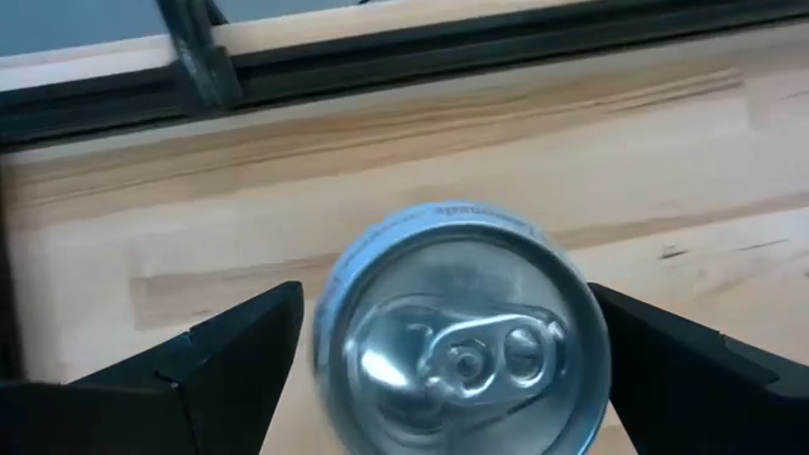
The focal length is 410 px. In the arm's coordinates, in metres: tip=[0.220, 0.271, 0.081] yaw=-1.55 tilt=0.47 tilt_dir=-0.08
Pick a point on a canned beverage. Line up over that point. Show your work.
Canned beverage: pixel (462, 341)
Spot straight below the gripper: (444, 302)
Gap right in the image ≈ 0.000 m
Gap up in the image ≈ -0.006 m
Image right, in the arm's axes = (cos(yaw), sin(yaw)) = (cos(-1.55), sin(-1.55)) = (0.021, -1.000)
Image up, in the arm's axes = (-sin(yaw), cos(yaw)) = (1.000, 0.021)
Move = gap right * image right + gap up * image up = 0.000 * (0.021, -1.000) + (-0.006) * (1.000, 0.021) = (-0.006, 0.000) m
Target = tip + move = (0.220, 0.271) + (-0.006, 0.000) = (0.214, 0.271) m
Length of the move = sqrt((-0.006)^2 + 0.000^2) = 0.006 m
Lined up before moving (within 0.02 m)? 0.006 < 0.02, so yes
